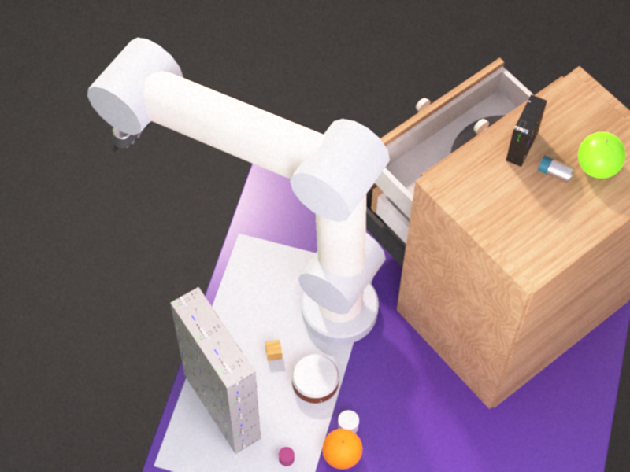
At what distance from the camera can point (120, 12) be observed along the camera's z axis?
11.748ft

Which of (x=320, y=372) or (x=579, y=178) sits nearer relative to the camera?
(x=579, y=178)

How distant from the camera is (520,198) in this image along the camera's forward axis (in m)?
1.967

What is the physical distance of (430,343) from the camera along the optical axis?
2327 mm

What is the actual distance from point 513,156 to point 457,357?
44.0cm

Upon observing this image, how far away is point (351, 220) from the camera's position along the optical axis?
2015 millimetres

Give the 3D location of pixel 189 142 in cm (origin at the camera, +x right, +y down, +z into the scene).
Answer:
(-33.3, -24.7, 336.2)

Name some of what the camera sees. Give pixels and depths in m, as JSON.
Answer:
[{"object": "can", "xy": [315, 378], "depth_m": 2.262}, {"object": "battery", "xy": [556, 169], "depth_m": 1.966}]

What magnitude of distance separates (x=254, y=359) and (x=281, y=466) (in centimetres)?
21.0

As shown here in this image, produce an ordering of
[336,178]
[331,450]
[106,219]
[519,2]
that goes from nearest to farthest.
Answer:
[336,178]
[331,450]
[106,219]
[519,2]

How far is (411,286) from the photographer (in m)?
2.245

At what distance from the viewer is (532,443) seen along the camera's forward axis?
2242 millimetres

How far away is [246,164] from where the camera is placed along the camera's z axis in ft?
10.927

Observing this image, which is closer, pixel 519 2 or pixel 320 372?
pixel 320 372

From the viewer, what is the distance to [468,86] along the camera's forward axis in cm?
220.3

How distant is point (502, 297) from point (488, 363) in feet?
0.748

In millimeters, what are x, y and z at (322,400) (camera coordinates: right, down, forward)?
(13, 292, 2261)

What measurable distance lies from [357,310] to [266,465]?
32.3cm
